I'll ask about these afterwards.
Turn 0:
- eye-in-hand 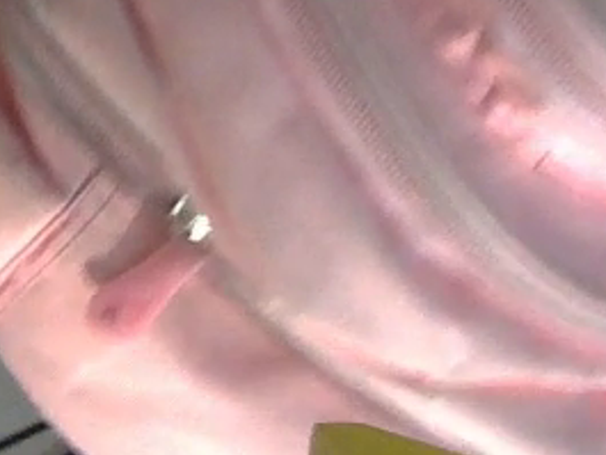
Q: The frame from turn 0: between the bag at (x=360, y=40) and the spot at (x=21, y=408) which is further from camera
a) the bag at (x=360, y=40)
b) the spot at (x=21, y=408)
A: b)
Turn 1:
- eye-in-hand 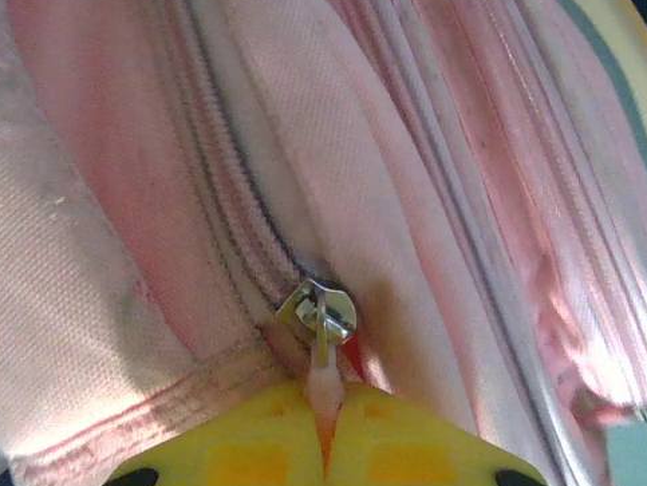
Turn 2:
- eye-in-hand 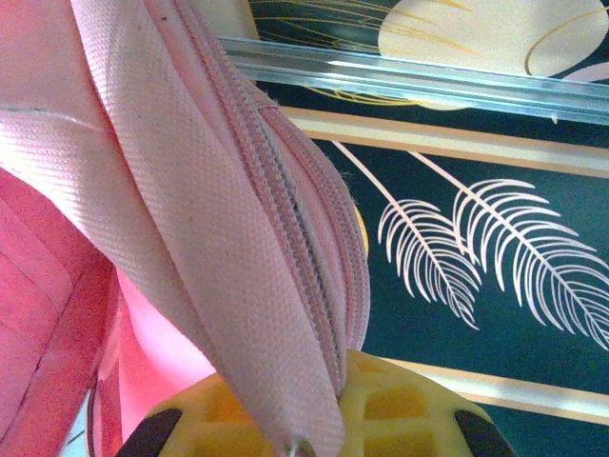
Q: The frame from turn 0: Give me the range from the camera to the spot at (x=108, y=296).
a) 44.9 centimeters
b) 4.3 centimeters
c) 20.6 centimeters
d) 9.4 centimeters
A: c)
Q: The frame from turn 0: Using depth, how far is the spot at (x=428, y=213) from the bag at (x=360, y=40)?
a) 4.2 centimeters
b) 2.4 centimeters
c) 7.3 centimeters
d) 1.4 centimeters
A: a)
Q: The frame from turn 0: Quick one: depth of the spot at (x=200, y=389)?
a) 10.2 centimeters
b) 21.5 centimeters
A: b)
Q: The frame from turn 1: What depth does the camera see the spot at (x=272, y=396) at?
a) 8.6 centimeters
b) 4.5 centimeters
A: a)
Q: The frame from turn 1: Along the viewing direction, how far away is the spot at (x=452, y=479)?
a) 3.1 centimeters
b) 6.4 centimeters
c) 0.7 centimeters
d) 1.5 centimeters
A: b)
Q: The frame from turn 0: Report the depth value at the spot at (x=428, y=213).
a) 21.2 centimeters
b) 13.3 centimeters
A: a)
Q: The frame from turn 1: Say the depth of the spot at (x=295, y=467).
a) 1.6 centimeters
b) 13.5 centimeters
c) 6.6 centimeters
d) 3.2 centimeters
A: c)
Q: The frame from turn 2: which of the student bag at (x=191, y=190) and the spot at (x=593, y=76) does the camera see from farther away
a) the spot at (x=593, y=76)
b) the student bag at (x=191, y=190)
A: a)
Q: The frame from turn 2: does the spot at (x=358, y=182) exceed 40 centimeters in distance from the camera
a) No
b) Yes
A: b)
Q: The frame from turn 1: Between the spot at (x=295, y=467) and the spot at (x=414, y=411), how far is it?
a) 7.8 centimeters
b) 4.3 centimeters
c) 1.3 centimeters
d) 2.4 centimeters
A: d)
